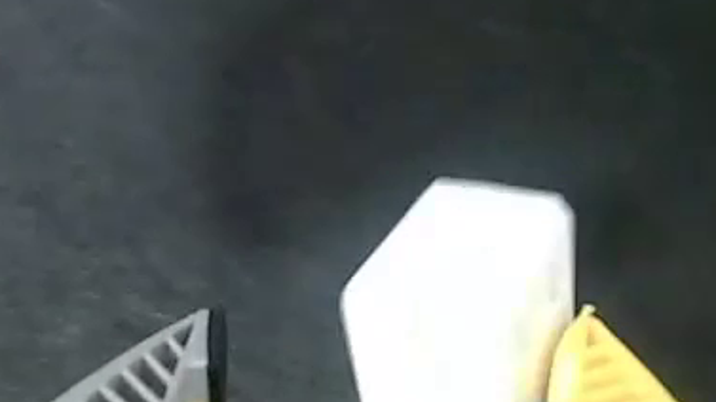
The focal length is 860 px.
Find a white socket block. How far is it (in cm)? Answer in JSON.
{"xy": [458, 310], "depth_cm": 10.6}
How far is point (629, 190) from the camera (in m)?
0.131
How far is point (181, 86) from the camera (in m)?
0.134
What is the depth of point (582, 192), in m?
0.132
